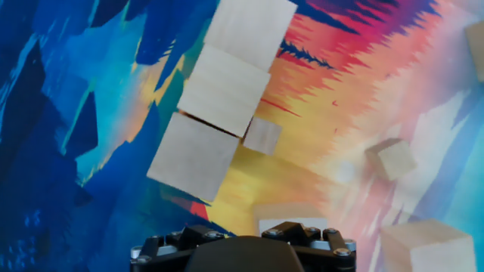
Input: 20 millimetres of clearance, enough for the block @ <193, 156>? Return a boolean.
Output: False
